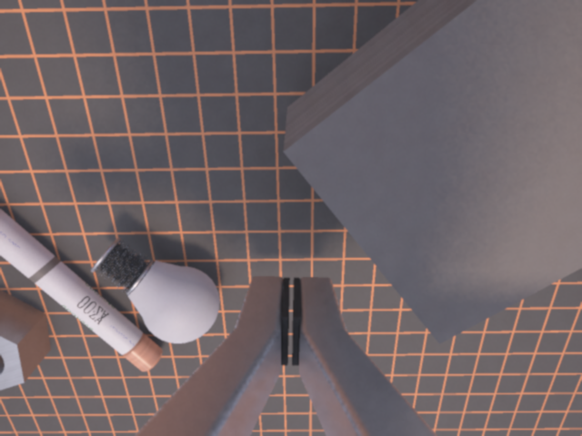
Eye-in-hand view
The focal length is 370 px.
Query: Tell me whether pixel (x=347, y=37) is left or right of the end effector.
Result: right
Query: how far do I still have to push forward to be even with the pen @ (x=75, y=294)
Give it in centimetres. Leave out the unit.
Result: 1.6
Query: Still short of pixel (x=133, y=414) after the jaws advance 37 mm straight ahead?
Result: No
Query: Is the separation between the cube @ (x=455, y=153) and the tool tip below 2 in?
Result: No
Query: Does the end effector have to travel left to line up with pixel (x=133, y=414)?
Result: Yes
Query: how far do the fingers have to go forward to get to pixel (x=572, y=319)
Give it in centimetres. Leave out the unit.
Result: 2.6
